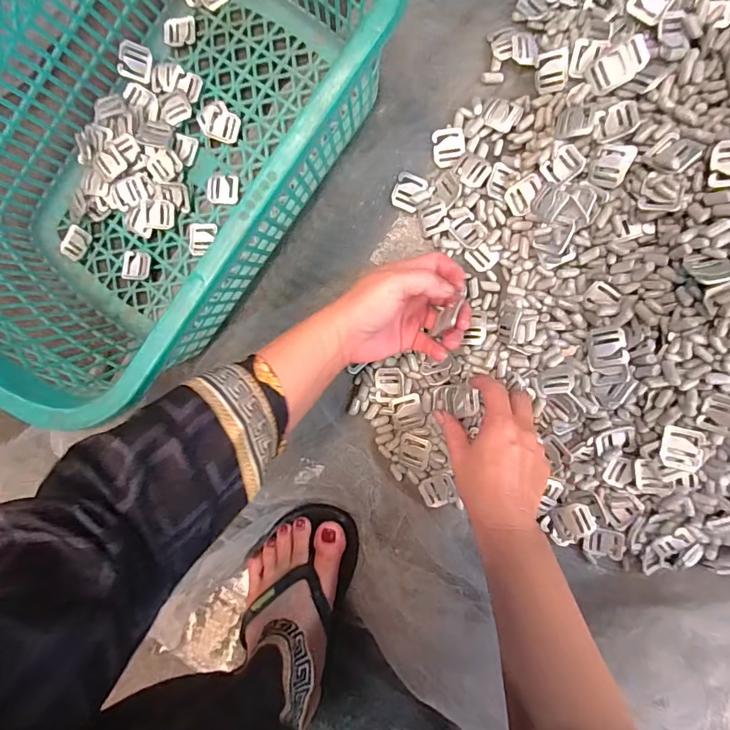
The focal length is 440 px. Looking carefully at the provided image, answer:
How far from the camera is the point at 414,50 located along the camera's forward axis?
0.42m

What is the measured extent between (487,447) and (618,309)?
167mm

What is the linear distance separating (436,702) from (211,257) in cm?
41.6

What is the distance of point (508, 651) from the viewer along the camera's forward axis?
0.30m

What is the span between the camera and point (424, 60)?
41.7cm

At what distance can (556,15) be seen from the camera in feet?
1.27

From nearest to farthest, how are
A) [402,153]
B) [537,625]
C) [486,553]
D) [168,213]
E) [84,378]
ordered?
[537,625], [486,553], [84,378], [402,153], [168,213]

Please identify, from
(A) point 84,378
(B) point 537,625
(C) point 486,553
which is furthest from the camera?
(A) point 84,378

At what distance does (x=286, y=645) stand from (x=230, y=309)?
0.29 m

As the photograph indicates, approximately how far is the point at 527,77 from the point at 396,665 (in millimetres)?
565

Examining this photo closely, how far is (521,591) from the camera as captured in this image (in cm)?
30.8

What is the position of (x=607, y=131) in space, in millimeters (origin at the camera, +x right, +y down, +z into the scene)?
(211, -203, 362)

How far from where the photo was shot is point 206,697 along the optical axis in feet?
0.80

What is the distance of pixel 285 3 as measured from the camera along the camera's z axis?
1.419 ft

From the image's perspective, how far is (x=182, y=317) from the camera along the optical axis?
1.034ft

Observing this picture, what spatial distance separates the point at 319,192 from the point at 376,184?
0.197 ft

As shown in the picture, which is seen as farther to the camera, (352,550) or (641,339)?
(352,550)

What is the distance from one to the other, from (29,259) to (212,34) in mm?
307

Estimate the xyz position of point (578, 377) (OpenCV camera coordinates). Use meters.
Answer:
(0.188, 0.010, 0.382)

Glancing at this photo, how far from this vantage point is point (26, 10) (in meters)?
0.38

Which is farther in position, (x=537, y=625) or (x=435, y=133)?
(x=435, y=133)

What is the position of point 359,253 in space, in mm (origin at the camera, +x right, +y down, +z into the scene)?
(-4, -113, 441)

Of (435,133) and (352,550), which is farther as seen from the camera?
(352,550)
